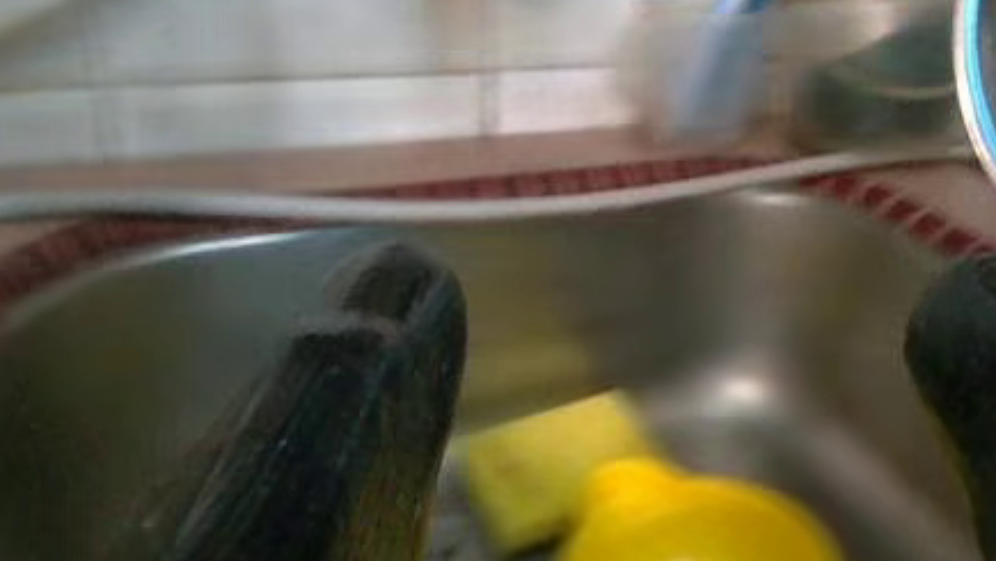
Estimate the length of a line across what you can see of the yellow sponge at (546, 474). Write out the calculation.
Real size ≈ 9.4 cm
Edges: (475, 501), (644, 437)
Size in the image = √((644 - 475)² + (501 - 437)²) = 181 px
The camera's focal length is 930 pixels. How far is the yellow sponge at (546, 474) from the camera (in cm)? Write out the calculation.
Depth = focal length · real size / size in the image = 930 · 9.4 / 181 = 48.3 cm
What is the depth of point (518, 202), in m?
0.447
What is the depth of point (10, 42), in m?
0.407
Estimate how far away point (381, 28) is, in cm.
47.8
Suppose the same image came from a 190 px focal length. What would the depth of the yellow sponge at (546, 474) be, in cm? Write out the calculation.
Depth = focal length · real size / size in the image = 190 · 9.4 / 181 = 9.9 cm
